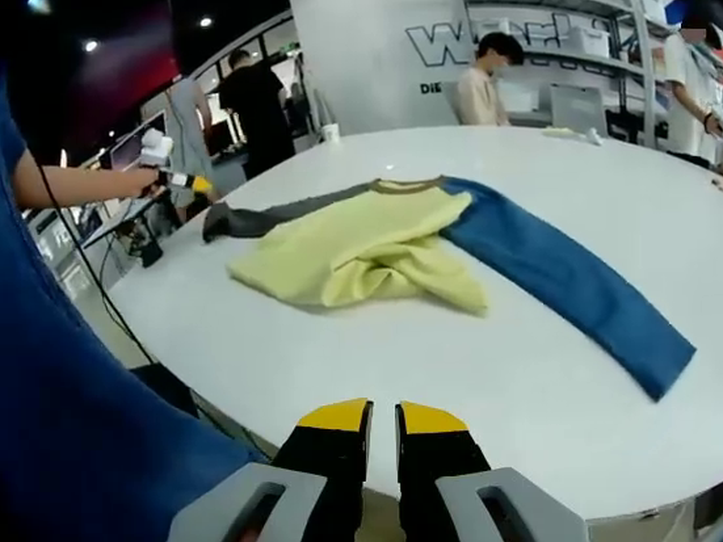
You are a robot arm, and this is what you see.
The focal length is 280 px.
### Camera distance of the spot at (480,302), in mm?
Roughly 220 mm

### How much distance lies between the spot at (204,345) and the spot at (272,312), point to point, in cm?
Roughly 9.0 cm

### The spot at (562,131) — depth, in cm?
Roughly 72.5 cm

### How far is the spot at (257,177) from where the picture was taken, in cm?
Roughly 91.9 cm

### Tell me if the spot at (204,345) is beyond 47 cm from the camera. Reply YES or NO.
NO

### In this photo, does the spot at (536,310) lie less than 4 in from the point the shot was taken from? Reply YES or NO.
NO

